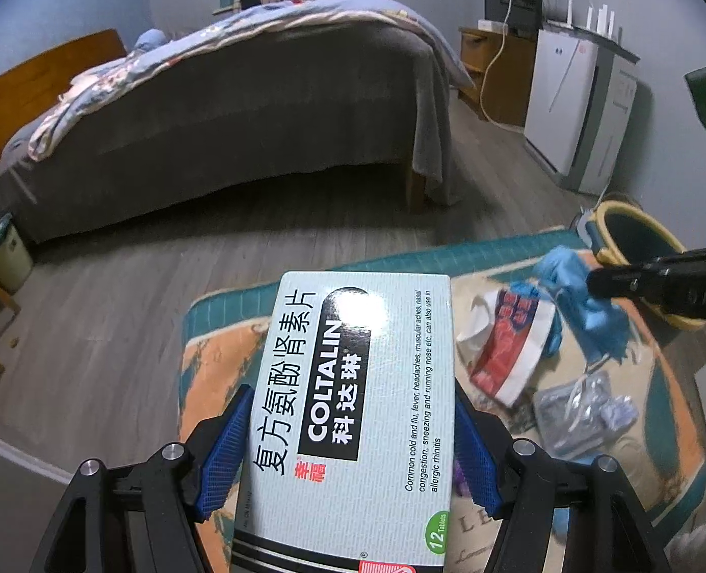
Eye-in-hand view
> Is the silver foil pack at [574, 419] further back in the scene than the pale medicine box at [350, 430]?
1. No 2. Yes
2. Yes
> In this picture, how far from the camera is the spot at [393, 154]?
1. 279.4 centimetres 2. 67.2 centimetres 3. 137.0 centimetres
2. 67.2 centimetres
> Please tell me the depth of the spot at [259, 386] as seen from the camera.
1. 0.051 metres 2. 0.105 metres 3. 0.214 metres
2. 0.105 metres
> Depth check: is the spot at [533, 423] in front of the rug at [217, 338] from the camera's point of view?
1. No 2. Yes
2. Yes
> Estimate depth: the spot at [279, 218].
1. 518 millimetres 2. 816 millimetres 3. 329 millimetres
2. 816 millimetres
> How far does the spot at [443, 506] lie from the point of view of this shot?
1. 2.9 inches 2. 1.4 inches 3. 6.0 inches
1. 2.9 inches
